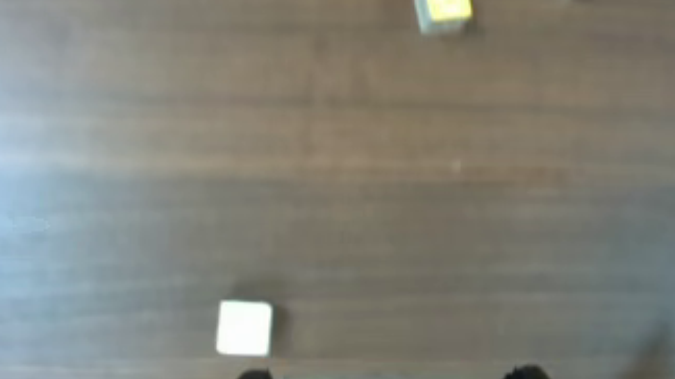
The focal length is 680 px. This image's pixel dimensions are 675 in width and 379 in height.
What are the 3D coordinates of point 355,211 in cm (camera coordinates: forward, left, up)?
(46.8, -1.3, -1.5)

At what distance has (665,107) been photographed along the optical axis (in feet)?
1.65

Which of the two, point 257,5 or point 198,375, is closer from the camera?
point 198,375

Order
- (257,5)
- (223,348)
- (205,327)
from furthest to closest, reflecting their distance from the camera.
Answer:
(257,5) → (205,327) → (223,348)

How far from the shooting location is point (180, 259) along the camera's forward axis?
452 mm

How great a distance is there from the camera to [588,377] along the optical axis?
471mm

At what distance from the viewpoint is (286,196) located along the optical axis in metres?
0.46

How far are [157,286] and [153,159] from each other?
0.08 meters

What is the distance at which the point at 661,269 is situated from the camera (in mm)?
486

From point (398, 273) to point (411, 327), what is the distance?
0.123 ft

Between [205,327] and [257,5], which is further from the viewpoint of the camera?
[257,5]

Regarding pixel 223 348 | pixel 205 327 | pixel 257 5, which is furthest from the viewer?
pixel 257 5

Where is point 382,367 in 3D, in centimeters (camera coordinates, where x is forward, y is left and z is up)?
(45.7, -3.1, -11.9)

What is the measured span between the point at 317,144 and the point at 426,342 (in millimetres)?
155

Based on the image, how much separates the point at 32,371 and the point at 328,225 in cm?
20.3

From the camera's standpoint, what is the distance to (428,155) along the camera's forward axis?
0.48 m

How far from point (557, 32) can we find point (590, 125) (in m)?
0.08

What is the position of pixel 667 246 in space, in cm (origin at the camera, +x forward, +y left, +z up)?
(48.9, -24.8, -4.3)

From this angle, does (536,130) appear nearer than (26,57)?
No

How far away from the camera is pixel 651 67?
50.5cm

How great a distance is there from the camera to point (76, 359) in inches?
17.28

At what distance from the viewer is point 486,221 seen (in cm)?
47.6

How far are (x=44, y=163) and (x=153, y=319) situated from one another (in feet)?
0.40
